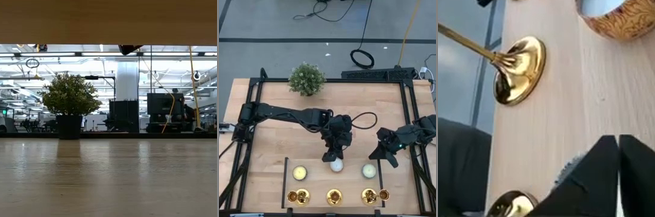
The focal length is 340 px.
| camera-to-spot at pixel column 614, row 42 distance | 23.8 cm |
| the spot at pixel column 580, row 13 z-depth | 22.5 cm |
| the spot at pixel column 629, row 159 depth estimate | 8.6 cm |
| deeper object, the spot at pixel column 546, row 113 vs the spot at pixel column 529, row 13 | the spot at pixel column 529, row 13 |
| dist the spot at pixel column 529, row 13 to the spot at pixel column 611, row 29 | 14.9 cm |
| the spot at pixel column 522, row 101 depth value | 29.7 cm |
